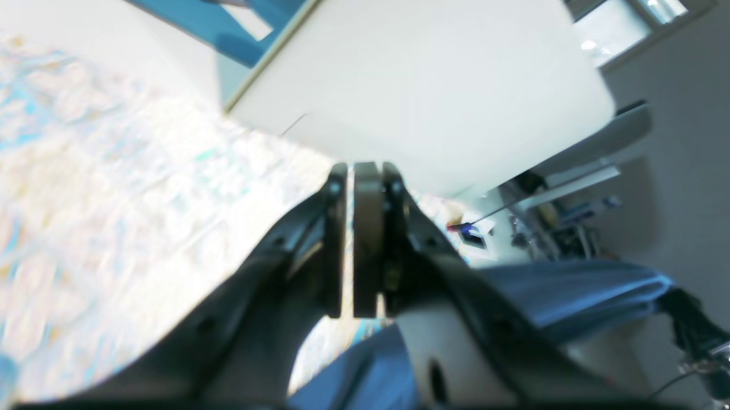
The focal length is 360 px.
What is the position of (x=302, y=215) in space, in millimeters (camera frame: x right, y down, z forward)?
(-17, 3, 96)

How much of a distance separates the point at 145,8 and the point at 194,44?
0.081 meters

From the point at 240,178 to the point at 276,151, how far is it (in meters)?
0.101

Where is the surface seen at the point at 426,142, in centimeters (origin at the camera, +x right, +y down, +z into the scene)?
(13.4, -13.4, 78.7)

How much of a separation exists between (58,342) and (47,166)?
179 millimetres

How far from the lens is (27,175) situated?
0.350 metres

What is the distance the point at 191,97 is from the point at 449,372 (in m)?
0.577

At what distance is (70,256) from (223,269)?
0.152 metres

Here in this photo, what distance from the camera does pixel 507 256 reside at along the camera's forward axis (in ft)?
3.817

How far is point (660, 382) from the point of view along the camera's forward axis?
162.2 centimetres

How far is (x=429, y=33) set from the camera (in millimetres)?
551

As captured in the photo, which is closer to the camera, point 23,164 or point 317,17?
point 23,164

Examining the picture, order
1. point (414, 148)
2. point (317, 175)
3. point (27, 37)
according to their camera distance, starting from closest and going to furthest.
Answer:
point (27, 37) → point (317, 175) → point (414, 148)

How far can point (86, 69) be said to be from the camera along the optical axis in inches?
17.63

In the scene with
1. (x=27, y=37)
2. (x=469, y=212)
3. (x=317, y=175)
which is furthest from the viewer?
(x=469, y=212)

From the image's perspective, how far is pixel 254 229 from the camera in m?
0.509

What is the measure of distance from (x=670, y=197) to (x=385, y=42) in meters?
1.788

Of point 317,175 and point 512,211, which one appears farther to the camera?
point 512,211

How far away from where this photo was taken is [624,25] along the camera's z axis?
1.603 m

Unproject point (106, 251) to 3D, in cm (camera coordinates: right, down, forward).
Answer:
(-26.3, 4.7, 36.7)

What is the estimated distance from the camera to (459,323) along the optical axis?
66 millimetres

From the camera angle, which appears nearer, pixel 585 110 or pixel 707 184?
pixel 585 110

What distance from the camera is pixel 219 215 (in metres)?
0.480
